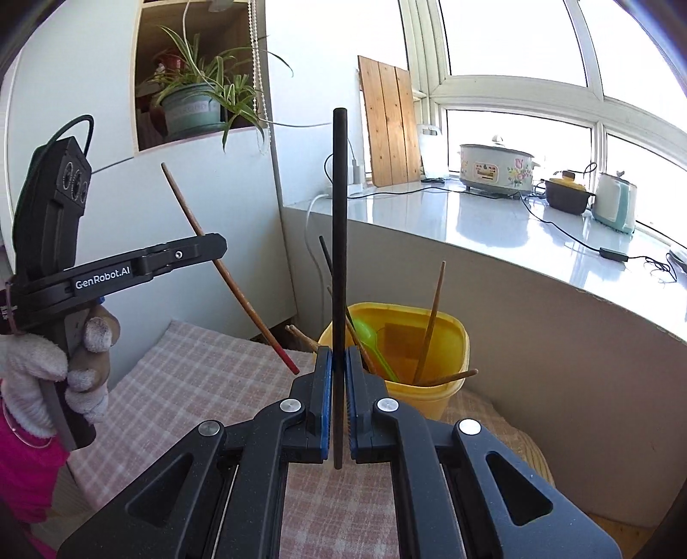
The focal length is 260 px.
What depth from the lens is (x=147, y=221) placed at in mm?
407

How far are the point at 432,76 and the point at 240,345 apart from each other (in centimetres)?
114.7

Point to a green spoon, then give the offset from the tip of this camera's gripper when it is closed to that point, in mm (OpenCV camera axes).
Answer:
(372, 339), offset (39, 24, 165)

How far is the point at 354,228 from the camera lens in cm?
45.3

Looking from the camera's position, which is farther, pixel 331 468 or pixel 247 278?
pixel 247 278

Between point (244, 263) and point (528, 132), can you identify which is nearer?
point (244, 263)

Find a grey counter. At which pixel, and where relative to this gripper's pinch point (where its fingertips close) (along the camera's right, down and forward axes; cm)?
[494,223], offset (28.0, -14.8, 27.7)

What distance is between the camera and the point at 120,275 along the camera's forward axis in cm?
9.9

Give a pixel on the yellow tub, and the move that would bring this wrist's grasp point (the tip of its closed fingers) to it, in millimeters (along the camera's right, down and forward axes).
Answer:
[447, 387], offset (85, 43, 57)

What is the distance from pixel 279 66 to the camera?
444 mm

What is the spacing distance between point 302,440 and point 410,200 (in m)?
0.60

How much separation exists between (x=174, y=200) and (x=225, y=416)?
40.9 centimetres

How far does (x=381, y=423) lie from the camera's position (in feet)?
0.24

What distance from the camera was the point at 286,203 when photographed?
0.60 metres

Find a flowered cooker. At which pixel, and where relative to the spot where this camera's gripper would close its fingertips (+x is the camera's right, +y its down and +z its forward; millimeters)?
(496, 170), offset (440, -359, 459)

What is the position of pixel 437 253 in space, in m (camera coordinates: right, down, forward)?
(0.137, -0.044, 0.345)

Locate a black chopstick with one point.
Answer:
(339,223)

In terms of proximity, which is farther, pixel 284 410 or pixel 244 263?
pixel 244 263

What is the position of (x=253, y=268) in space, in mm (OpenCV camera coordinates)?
(-204, -43, 618)

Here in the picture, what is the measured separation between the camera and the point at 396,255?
0.40 metres

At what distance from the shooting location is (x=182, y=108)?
1.236 ft

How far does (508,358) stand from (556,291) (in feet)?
0.40

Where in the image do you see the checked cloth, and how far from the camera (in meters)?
[189, 378], 0.378 meters
